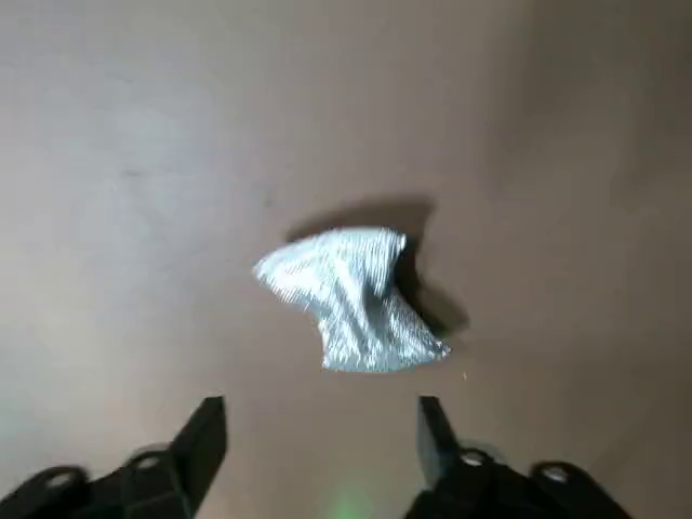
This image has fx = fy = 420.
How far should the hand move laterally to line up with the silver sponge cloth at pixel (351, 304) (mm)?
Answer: right 11
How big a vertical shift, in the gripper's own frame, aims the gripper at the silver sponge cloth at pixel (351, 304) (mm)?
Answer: up 14
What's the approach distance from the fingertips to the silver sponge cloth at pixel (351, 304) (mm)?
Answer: 114
